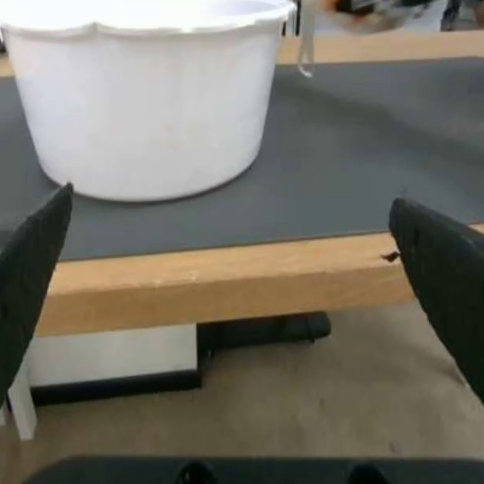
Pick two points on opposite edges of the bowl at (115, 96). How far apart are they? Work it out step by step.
True size ≈ 18.6 cm
Endpoints: (20, 98), (270, 94)
Size in the image = √((270 − 20)² + (98 − 94)²) = 250 px
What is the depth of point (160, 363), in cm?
111.6
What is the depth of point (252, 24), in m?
0.248
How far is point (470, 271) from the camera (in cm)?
8.7
